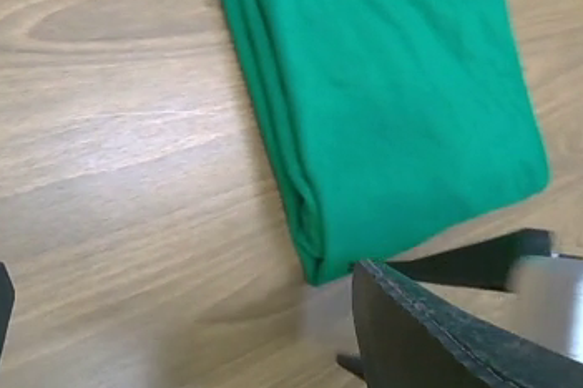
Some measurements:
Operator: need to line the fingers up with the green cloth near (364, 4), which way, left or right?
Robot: right
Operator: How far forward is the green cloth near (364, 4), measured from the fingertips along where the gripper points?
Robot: 221mm
